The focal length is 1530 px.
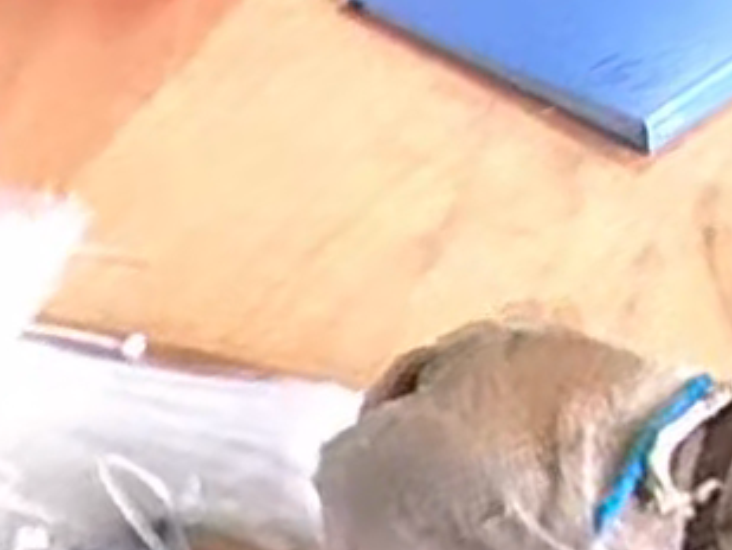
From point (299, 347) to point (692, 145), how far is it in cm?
26.4

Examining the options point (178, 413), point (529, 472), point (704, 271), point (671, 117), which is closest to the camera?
point (529, 472)

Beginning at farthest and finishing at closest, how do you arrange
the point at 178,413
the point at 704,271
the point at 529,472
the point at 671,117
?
the point at 671,117
the point at 704,271
the point at 178,413
the point at 529,472

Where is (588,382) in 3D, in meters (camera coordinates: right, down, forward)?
(0.074, 0.036, 0.504)

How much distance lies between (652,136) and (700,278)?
0.11m

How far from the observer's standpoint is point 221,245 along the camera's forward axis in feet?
2.47

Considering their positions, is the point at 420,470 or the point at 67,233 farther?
the point at 67,233

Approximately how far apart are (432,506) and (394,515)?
1.3cm

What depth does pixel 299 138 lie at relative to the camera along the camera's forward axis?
2.752ft

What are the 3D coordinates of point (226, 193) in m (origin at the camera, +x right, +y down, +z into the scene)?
(-0.072, -0.043, 0.798)

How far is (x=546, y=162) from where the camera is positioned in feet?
2.68

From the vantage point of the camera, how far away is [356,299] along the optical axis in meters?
0.73

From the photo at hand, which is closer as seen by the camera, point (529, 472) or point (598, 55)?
point (529, 472)

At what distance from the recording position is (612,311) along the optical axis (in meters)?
0.72

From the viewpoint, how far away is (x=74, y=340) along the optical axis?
2.322ft

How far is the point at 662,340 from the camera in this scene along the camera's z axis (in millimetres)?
707

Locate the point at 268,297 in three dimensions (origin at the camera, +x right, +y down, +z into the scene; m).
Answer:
(-0.045, 0.010, 0.732)

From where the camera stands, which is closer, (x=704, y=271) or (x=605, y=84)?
(x=704, y=271)

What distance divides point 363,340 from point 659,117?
23.3 centimetres

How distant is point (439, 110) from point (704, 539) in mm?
444

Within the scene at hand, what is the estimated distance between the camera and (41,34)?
0.91 metres

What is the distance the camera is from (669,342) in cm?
70.5

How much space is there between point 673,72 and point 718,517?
17.95 inches
